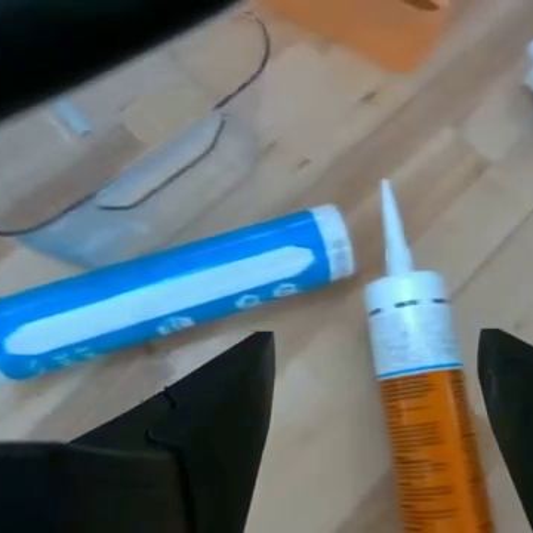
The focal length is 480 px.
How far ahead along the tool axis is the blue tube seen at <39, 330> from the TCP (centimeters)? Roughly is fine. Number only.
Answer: 13
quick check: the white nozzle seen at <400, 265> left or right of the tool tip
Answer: right
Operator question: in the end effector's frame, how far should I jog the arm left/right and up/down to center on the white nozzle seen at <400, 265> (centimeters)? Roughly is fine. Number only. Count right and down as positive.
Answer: [3, 4]
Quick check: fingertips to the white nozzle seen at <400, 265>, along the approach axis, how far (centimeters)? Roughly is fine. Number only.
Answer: 18
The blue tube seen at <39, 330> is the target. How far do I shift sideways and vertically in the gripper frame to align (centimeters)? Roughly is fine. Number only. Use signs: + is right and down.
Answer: [-17, 6]
